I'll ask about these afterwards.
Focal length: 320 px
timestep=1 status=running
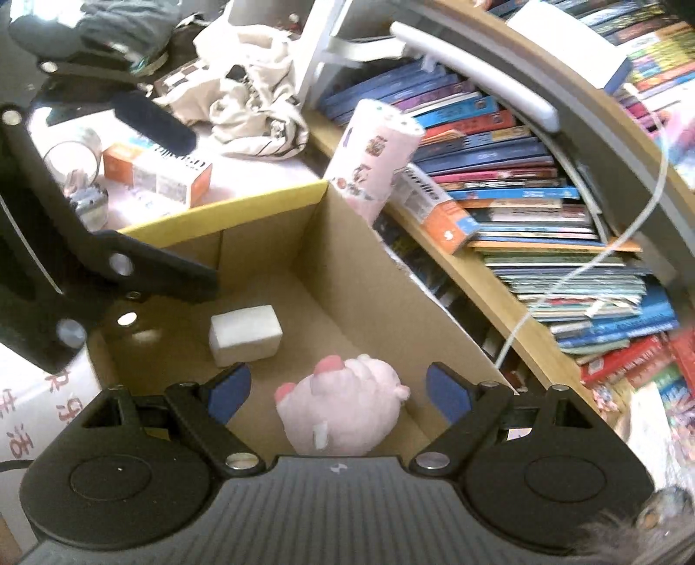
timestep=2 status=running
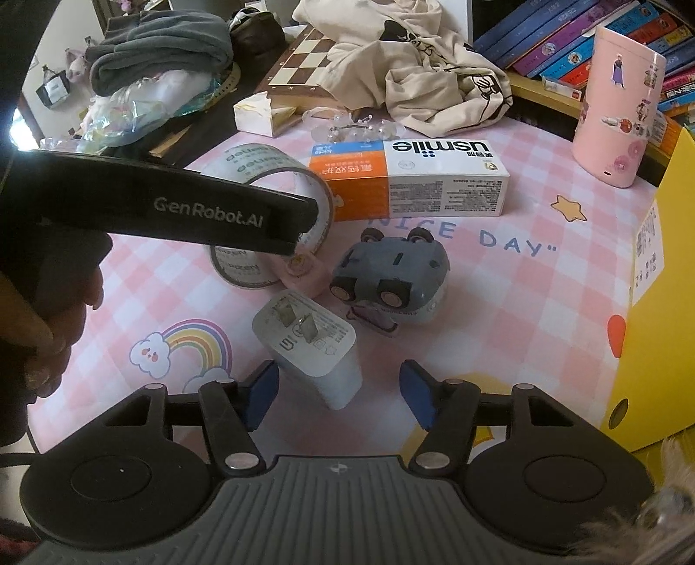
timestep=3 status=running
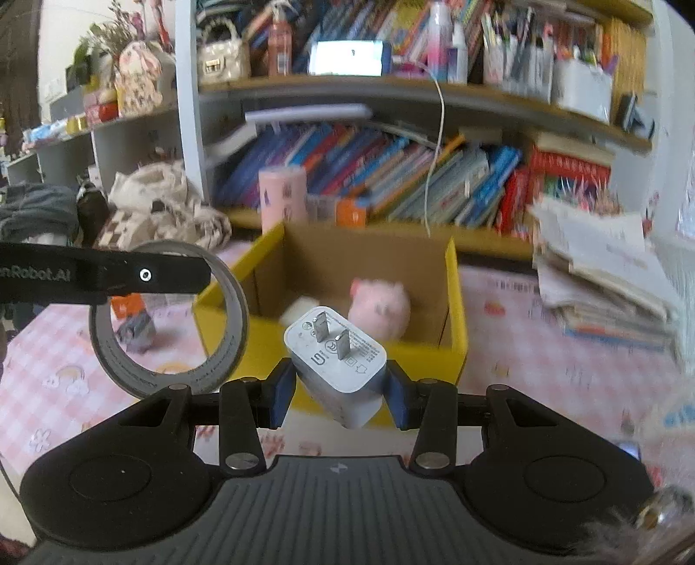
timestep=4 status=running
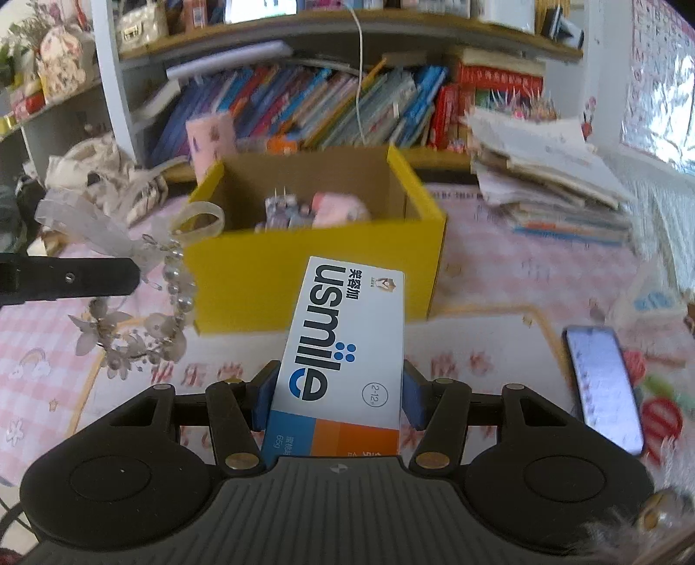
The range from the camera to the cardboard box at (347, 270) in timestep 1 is 28.4 cm.
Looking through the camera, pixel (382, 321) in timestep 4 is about 14.1 cm away.
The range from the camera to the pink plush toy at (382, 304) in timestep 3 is 35.0 cm.
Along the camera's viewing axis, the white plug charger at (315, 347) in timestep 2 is 12.7 cm out.
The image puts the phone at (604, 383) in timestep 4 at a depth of 23.1 cm.
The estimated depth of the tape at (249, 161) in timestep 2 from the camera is 16.2 cm.
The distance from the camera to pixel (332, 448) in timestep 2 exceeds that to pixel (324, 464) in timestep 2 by 9.3 cm.
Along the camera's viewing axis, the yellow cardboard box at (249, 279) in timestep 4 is 26.9 cm out.
